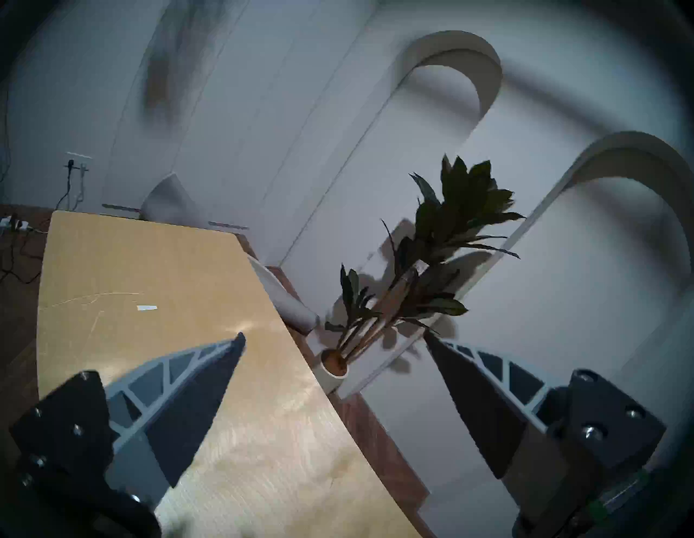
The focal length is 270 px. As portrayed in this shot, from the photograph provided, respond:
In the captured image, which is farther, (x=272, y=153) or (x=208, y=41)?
(x=272, y=153)

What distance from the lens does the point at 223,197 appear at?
210.7 cm

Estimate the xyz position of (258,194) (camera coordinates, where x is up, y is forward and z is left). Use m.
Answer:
(0.643, 2.291, 0.712)

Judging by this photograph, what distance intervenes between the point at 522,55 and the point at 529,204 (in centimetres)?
80.8

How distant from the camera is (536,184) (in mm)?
1063

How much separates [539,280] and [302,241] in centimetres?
172.4

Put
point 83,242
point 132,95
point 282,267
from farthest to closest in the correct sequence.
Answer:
point 282,267, point 132,95, point 83,242

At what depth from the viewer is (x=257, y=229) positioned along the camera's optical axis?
7.854ft

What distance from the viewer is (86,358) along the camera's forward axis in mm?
404

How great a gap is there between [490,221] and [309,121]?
64.94 inches

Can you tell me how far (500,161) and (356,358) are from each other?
1.343 meters

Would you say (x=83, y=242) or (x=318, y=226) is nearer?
(x=83, y=242)

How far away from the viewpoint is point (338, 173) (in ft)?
6.726

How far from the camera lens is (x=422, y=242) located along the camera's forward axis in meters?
1.146

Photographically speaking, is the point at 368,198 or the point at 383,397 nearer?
the point at 383,397

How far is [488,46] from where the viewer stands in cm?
120.8

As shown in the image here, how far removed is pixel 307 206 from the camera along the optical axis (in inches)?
83.65

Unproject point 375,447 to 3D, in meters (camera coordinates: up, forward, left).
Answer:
(-1.101, 1.508, -0.220)

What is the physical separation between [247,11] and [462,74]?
136.0 centimetres

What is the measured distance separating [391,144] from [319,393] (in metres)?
1.668

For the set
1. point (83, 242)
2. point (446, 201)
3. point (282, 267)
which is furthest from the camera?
point (282, 267)

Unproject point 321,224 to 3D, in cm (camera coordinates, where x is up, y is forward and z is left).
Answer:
(34.5, 214.9, 14.6)

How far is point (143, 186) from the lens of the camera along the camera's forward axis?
1.659 meters
